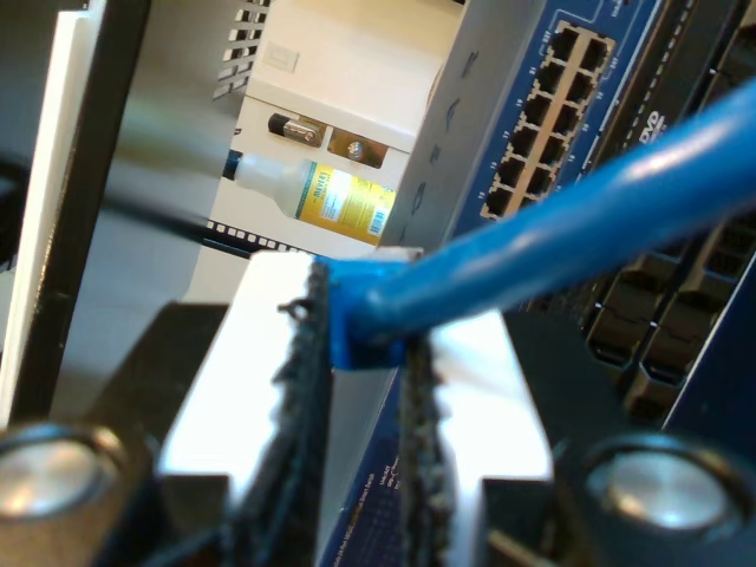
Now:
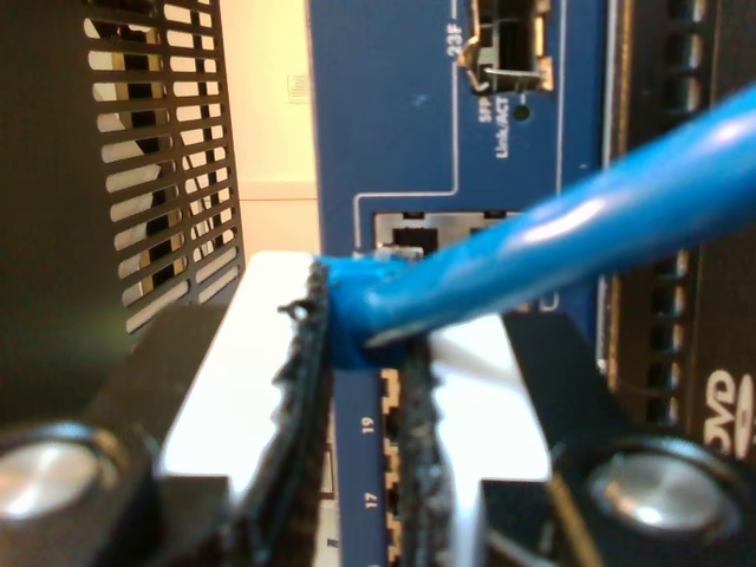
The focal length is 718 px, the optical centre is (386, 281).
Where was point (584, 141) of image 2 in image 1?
[642, 36]
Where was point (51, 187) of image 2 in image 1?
out of view
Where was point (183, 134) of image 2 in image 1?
out of view
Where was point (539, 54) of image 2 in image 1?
out of view
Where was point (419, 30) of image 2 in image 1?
out of view
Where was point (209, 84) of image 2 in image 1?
out of view
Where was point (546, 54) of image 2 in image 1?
out of view
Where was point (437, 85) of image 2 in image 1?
out of view
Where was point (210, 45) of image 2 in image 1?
out of view
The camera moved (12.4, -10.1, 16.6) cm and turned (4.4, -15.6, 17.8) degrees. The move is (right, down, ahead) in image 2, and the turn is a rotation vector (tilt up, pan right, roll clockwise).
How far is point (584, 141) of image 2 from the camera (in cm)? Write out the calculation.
In image 1: (642, 36)
Lens distortion: small
With the camera's turn undone = (642, 36) rotated by (-4.4, 15.6, -17.8) degrees = (783, -36)
Parallax in x = 783 - 584 = 199 px
Pixels from centre = 783 - 386 = 397 px
Depth = (focal length * move right - pixels from centre * move ahead) / parallax = (718 * 12.4 - 397 * 16.6) / 199 = (8903.2 - 6590.2) / 199 = 2313 / 199 = 11.6 cm
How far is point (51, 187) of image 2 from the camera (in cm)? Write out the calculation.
In image 1: out of view, so can't triangulate
Depth: about 31.3 cm
